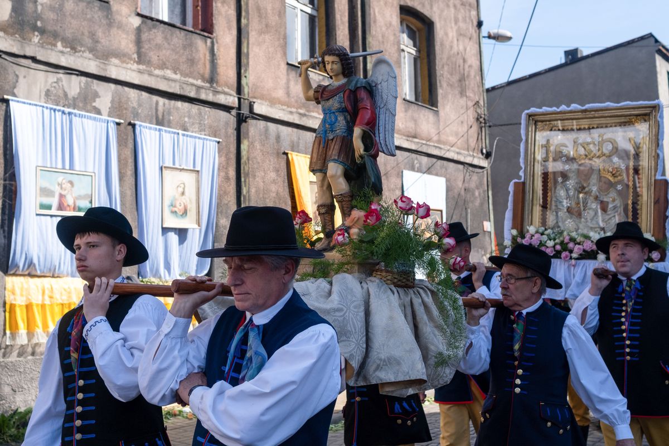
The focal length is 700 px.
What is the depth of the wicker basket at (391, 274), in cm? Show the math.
Edges: (372, 272), (415, 281)
True span ≈ 23.2 cm
Apparent span = sqrt((415 - 372)^2 + (281 - 272)^2) = 44 px
Distance from the camera = focal length * true span / apparent span = 700 * 23.2 / 44 = 369.1 cm
